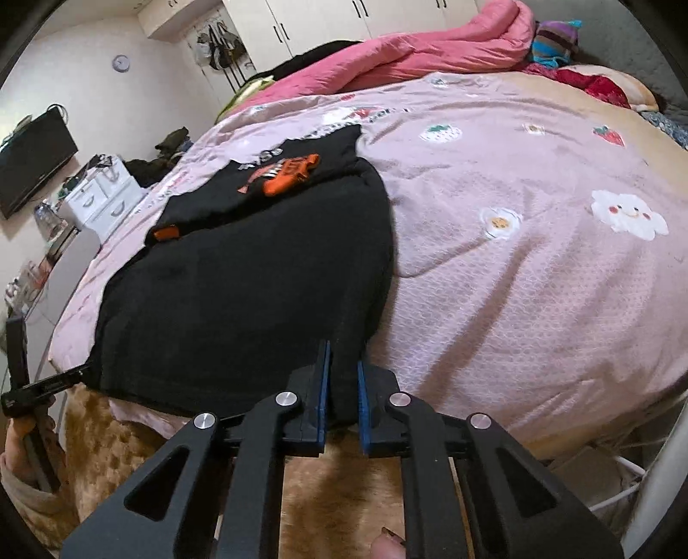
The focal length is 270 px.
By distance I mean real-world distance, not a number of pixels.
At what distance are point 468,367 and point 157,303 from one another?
0.906ft

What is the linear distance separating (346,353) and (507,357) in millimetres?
84

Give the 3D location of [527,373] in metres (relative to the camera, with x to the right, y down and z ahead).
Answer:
(0.095, 0.046, 0.104)

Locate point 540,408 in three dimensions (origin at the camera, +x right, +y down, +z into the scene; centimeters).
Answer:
(10.6, 6.7, 9.9)

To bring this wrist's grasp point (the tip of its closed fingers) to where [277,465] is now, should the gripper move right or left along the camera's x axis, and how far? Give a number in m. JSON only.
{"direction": "left", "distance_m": 0.018}

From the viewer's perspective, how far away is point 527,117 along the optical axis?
0.276 metres

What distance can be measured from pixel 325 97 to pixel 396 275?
0.838 meters

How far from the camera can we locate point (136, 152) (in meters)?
1.612

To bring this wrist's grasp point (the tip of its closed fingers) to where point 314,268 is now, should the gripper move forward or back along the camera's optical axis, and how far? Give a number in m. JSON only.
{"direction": "forward", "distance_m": 0.050}

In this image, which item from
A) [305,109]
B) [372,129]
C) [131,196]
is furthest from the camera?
[131,196]

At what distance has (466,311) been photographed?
0.412 feet

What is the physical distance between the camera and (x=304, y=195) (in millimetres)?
282

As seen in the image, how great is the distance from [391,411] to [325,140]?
0.413 m

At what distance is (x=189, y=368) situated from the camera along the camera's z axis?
0.553 feet

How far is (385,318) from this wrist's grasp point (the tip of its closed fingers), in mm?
31

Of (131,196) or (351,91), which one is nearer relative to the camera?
(351,91)

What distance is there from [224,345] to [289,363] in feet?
0.183

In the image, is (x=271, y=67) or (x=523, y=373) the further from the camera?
(x=271, y=67)

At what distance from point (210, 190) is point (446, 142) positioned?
0.397 m

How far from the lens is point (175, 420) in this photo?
0.523ft

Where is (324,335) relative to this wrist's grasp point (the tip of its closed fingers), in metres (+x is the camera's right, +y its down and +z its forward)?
(-0.011, -0.006, 0.018)

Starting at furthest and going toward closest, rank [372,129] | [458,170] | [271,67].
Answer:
[271,67] → [372,129] → [458,170]

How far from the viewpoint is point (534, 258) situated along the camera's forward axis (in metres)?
0.123

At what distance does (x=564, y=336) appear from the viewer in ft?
0.332

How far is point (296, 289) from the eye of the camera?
0.571 feet

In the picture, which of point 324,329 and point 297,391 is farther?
point 324,329

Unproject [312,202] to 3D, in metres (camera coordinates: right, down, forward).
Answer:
(-0.029, -0.077, 0.246)
